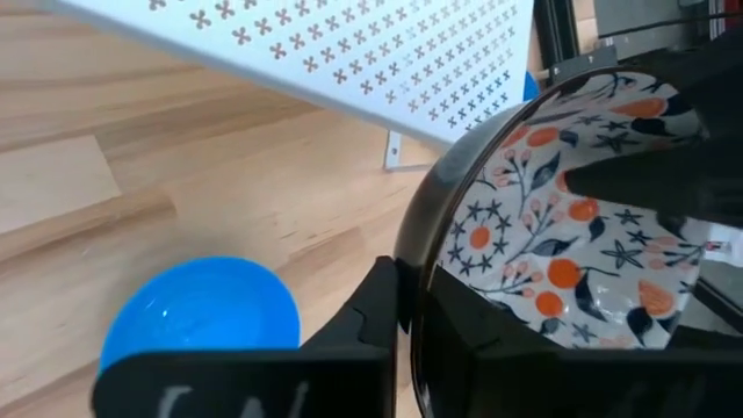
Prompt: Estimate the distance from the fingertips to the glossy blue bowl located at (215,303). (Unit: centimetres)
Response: My estimate: 21.7 cm.

